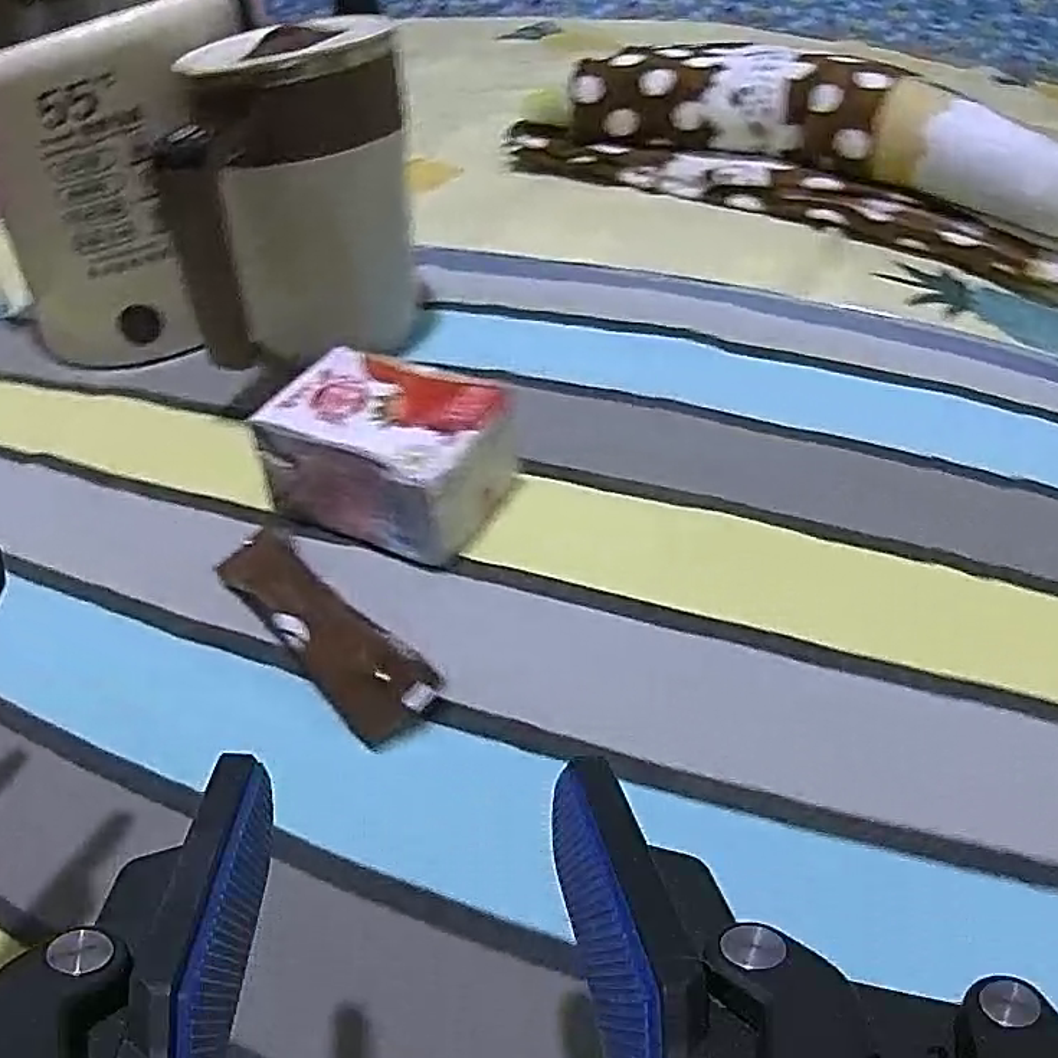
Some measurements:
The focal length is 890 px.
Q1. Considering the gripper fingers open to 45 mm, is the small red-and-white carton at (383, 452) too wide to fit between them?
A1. Yes.

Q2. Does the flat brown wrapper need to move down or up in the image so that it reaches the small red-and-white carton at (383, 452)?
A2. Up.

